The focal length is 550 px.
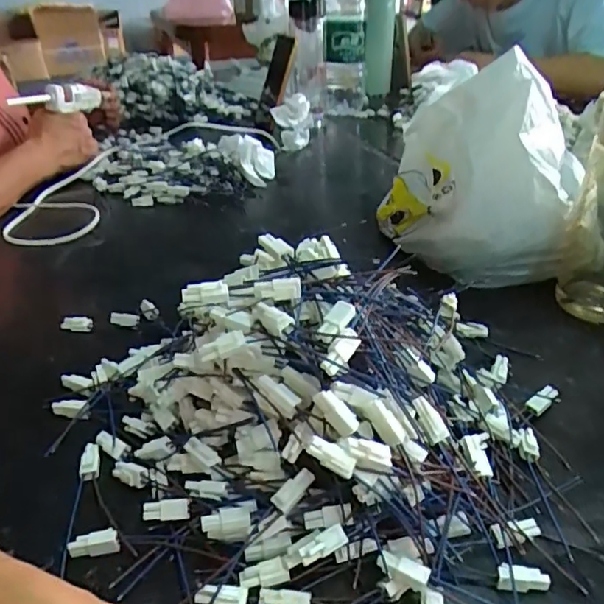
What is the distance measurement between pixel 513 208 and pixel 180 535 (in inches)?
14.16

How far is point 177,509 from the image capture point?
30.9 cm

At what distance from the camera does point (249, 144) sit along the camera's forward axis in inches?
31.66

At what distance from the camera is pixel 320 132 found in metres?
1.05

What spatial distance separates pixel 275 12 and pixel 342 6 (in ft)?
1.66

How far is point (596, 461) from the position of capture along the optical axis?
353mm

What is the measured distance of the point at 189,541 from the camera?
0.30 metres

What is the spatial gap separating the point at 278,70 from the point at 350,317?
988 millimetres

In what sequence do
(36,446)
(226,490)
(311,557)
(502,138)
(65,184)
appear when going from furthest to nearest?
(65,184), (36,446), (502,138), (226,490), (311,557)

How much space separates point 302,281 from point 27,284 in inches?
18.66

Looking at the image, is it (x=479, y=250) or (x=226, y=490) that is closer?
(x=226, y=490)

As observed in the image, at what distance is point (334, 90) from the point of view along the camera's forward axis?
114.3 cm

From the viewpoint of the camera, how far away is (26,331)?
0.66 m

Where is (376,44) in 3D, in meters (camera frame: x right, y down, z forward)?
(0.155, -0.539, 1.140)

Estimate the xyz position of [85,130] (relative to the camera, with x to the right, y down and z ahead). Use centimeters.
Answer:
(-33.1, -26.2, 84.5)

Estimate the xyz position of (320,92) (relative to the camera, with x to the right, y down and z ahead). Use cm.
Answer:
(3.8, -42.4, 110.5)

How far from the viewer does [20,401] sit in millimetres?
703

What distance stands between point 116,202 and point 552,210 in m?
0.56

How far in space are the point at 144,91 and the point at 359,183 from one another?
621mm

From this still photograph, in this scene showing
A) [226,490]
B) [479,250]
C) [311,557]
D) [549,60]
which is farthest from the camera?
[549,60]

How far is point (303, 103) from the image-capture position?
3.277 ft

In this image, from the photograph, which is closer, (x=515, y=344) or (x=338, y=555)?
(x=338, y=555)

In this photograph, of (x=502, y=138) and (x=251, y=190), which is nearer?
(x=502, y=138)
